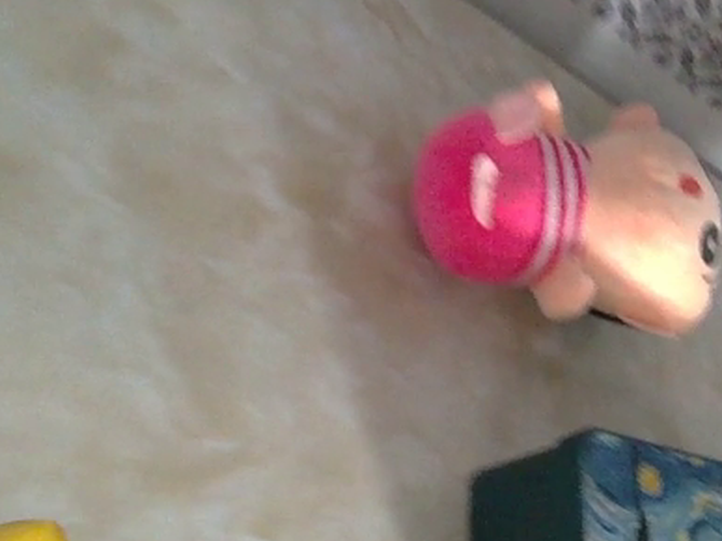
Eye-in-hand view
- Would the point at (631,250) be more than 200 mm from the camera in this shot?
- Yes
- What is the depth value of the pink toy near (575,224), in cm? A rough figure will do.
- I'd estimate 35 cm.
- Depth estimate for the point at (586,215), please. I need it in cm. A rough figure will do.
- 35 cm, roughly.
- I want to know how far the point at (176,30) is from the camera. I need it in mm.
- Roughly 362 mm from the viewpoint.
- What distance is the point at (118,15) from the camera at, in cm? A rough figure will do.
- The depth is 35 cm.
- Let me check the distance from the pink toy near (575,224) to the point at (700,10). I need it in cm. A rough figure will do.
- Best guess: 23 cm.
